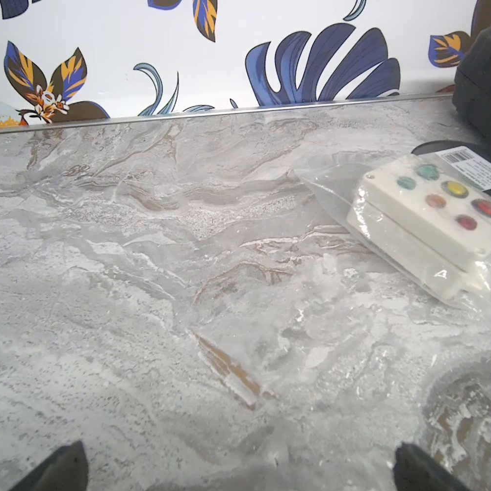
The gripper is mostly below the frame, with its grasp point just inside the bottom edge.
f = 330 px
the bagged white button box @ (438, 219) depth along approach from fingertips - 12.2 centimeters.
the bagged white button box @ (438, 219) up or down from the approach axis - Up.
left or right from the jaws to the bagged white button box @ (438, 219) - Right.
